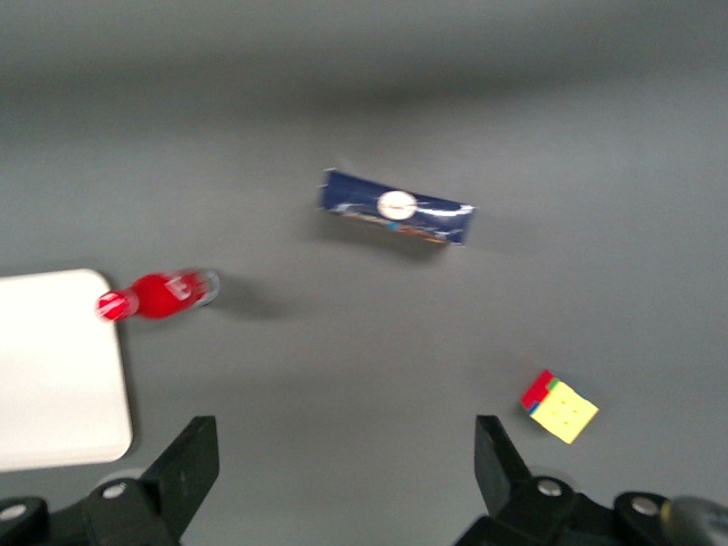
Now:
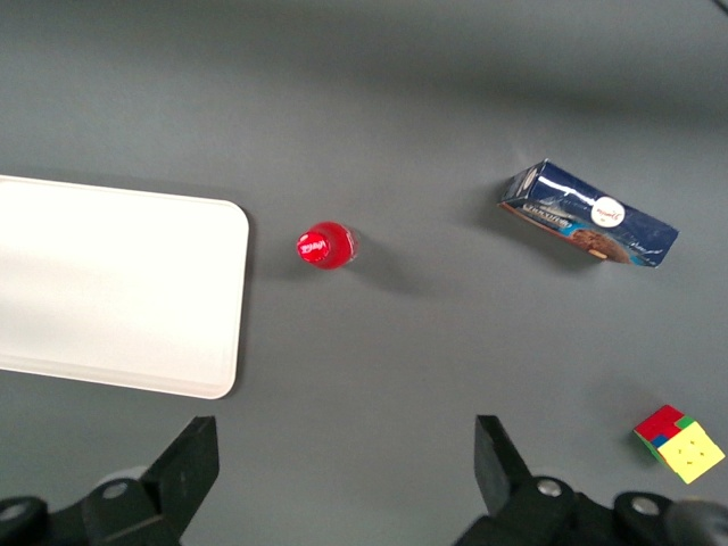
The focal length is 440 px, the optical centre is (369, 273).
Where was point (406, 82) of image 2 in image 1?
[222, 119]
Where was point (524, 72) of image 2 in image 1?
[329, 83]
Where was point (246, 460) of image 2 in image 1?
hidden
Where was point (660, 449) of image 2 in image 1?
[534, 415]
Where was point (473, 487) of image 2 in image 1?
[382, 489]
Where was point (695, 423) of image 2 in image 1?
[561, 383]
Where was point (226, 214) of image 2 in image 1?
[83, 281]
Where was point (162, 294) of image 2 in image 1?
[45, 370]
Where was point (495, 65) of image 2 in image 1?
[300, 83]
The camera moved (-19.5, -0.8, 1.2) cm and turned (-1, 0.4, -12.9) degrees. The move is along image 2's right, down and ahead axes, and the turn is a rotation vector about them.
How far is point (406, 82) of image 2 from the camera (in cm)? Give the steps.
Match in image 1: (222, 119)
Lens distortion: small
Corrected for the turn = (222, 119) rotated by (1, -0.4, 12.9) degrees = (257, 80)
Parallax in x = 257 - 406 = -149 px
Pixels from centre = 257 - 369 = -112 px
Depth = (focal length · move right - pixels from centre · move ahead) / parallax = (440 · (-19.5) - (-112) · 1.2) / (-149) = (-8580 - (-134.4)) / (-149) = -8445.6 / (-149) = 56.7 cm
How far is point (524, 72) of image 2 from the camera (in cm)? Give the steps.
Match in image 1: (329, 83)
Lens distortion: small
Corrected for the turn = (329, 83) rotated by (1, -0.4, 12.9) degrees = (370, 69)
Parallax in x = 370 - 524 = -154 px
Pixels from centre = 370 - 369 = 1 px
Depth = (focal length · move right - pixels from centre · move ahead) / parallax = (440 · (-19.5) - 1 · 1.2) / (-154) = (-8580 - 1.2) / (-154) = -8581.2 / (-154) = 55.7 cm
